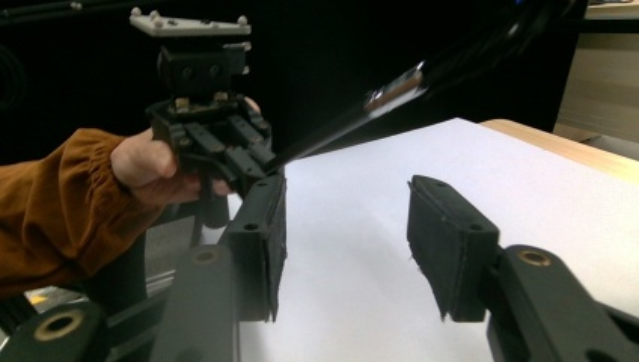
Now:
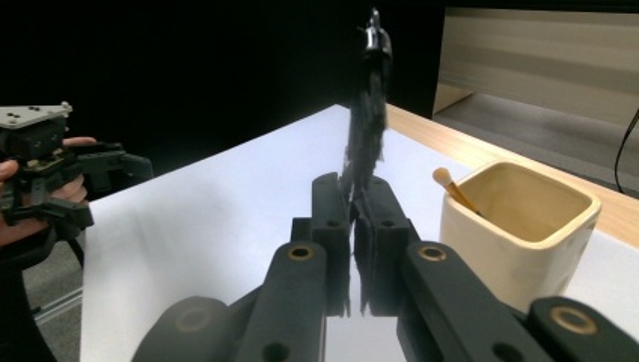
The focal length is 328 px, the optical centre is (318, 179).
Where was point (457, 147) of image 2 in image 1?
[620, 170]
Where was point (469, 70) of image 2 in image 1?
[596, 109]
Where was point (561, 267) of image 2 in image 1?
out of view
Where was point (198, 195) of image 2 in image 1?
[315, 186]
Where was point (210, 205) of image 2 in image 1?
[328, 196]
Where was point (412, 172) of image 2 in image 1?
[570, 189]
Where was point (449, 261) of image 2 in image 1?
on the gripper
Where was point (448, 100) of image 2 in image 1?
hidden
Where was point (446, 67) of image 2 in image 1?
[566, 104]
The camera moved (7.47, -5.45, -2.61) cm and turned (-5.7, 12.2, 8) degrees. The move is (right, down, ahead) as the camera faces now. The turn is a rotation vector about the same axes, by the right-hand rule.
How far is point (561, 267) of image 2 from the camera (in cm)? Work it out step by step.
Match in image 1: out of view, so can't triangulate
Depth ≈ 22.4 cm
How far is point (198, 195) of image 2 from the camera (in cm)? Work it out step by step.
Match in image 1: (315, 186)
Lens distortion: small
Without the rotation = (315, 186) rotated by (5.7, -12.2, -8) degrees = (243, 158)
Shift in x = 243 - 198 = 45 px
Pixels from centre = 243 - 318 = -75 px
Depth = (focal length × move right - pixels from centre × move ahead) / shift = (328 × 7.47 - (-75) × (-2.61)) / 45 = (2450.16 - 195.75) / 45 = 2254.41 / 45 = 50.1 cm
